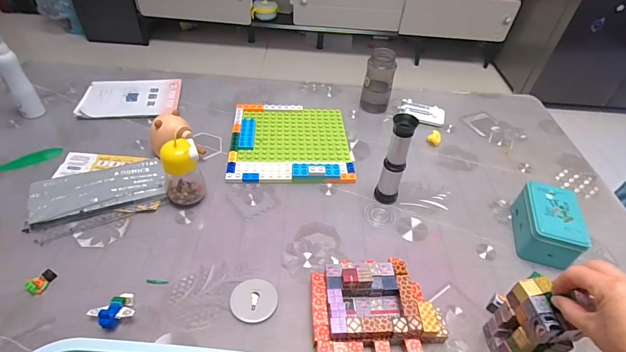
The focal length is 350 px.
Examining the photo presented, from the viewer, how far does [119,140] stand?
732 mm

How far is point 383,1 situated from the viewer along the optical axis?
1.720 meters

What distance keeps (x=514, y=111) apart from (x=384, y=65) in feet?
1.228

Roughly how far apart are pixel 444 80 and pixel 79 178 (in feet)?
5.555

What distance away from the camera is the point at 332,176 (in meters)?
0.674

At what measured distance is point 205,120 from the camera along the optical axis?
791mm

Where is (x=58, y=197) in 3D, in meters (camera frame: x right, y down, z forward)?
(-0.420, 0.035, 0.578)

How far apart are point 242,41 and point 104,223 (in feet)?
5.485

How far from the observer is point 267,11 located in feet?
5.902

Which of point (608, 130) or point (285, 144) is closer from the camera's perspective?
point (285, 144)

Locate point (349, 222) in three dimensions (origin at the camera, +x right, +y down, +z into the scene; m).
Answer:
(0.064, 0.083, 0.619)

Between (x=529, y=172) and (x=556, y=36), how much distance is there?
3.572ft

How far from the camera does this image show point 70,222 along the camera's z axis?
56.2cm

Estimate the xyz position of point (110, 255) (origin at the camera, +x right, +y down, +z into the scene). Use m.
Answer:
(-0.315, 0.124, 0.544)

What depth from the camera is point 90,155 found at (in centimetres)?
67.6

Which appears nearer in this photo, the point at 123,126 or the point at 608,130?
the point at 123,126

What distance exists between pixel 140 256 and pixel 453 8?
1804mm

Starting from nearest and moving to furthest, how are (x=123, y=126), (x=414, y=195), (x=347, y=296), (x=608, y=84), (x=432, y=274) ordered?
(x=347, y=296)
(x=432, y=274)
(x=414, y=195)
(x=123, y=126)
(x=608, y=84)

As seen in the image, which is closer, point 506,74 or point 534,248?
point 534,248

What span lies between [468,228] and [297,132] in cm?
40.2

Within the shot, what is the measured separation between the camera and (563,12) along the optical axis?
4.734 ft

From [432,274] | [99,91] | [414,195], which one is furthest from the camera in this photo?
[99,91]

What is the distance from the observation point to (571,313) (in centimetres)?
36.4
